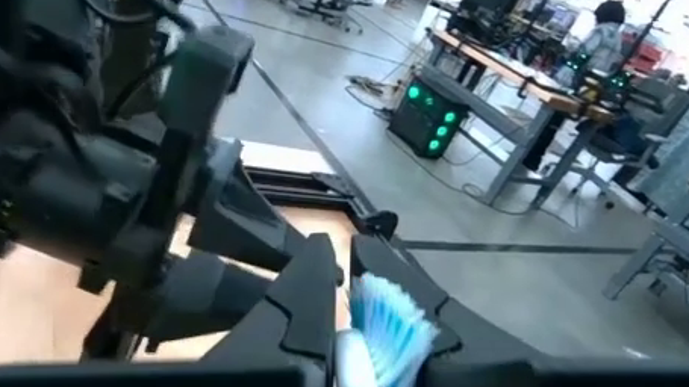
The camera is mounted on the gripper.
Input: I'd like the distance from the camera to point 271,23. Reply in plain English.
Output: 5.50 m, roughly.
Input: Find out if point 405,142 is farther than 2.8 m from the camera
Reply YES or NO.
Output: YES
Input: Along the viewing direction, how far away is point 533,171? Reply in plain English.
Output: Looks like 3.74 m.
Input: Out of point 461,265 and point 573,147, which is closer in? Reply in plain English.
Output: Point 461,265 is in front.
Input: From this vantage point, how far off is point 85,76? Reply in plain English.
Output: Depth: 0.22 m.
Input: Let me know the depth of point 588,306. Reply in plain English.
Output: Maybe 2.82 m.
